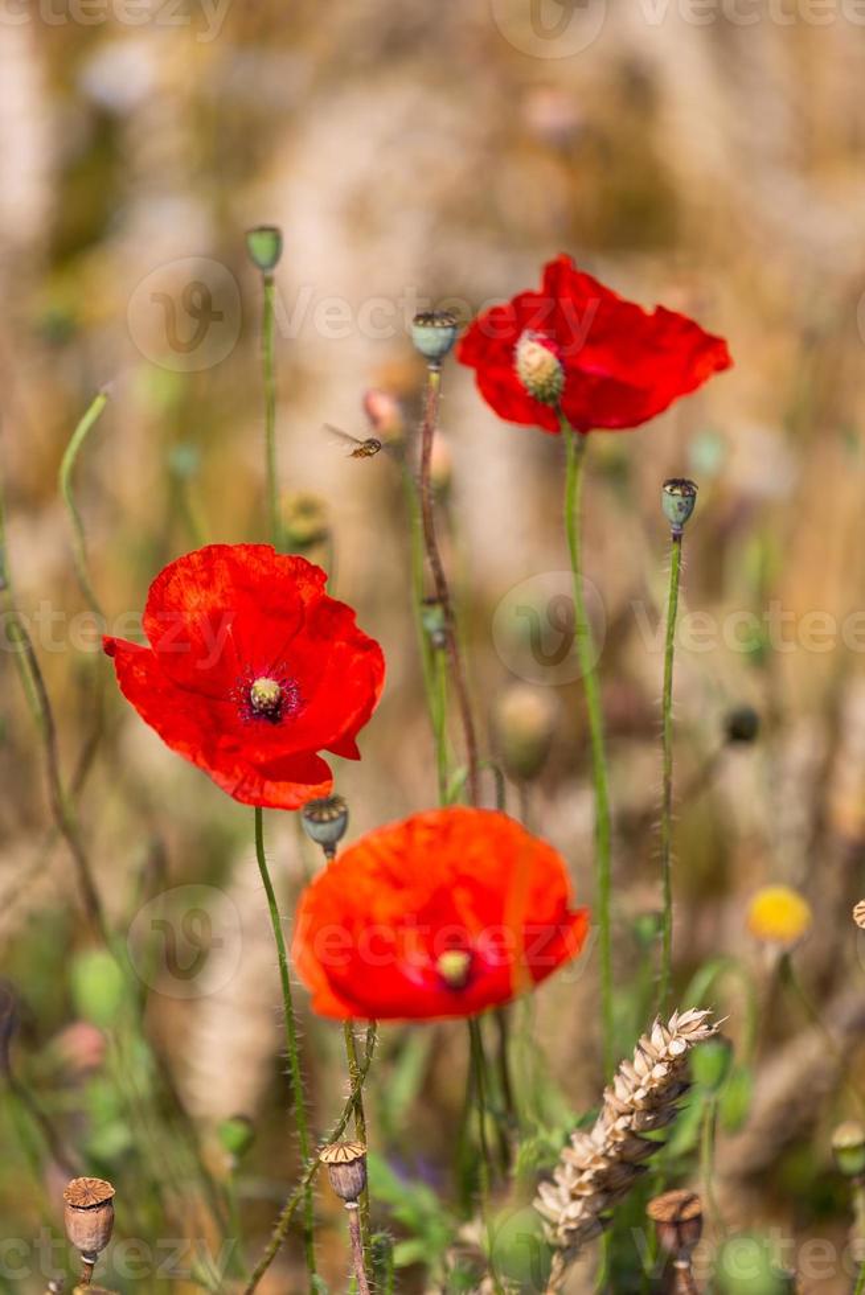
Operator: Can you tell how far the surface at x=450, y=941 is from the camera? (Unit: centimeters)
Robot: 55.1
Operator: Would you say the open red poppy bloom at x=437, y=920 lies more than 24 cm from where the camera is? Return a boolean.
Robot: True
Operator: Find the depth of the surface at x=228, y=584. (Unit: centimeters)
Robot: 59.2
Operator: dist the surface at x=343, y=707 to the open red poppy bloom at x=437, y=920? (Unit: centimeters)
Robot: 5.7
